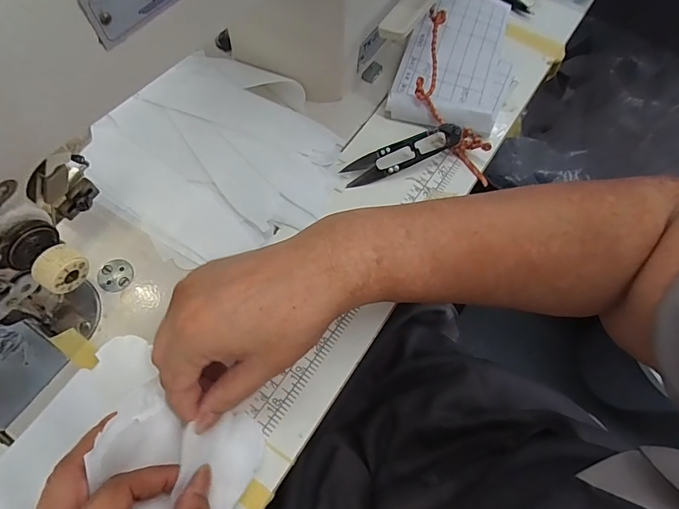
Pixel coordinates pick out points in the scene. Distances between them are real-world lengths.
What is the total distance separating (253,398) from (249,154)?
0.609ft

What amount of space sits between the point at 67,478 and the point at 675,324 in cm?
32.3

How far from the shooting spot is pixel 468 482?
0.344 metres

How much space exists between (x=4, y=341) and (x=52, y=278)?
161 millimetres

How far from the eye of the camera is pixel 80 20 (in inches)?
6.32

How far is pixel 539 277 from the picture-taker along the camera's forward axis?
0.840 ft

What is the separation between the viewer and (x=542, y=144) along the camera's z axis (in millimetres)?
645

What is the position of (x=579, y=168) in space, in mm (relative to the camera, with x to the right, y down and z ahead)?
(377, -135, 693)

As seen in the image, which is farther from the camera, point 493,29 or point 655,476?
point 493,29

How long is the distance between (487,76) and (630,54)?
42.8cm

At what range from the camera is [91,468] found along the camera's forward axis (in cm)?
22.9

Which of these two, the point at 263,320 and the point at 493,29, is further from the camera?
the point at 493,29

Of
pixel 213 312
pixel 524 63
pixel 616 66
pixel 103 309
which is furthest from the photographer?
pixel 616 66

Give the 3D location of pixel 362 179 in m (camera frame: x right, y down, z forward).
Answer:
(0.018, -0.061, 0.355)

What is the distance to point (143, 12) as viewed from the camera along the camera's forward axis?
0.582ft

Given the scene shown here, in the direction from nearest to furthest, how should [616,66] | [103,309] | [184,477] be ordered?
[184,477]
[103,309]
[616,66]

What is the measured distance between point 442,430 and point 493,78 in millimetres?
329

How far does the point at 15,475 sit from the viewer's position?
0.845 ft

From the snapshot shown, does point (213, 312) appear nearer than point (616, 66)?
Yes

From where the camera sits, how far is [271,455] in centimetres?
27.9

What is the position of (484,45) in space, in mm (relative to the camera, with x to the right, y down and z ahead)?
(136, -196, 414)

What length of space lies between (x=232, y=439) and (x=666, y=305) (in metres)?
0.261

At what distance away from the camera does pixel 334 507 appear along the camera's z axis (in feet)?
1.236
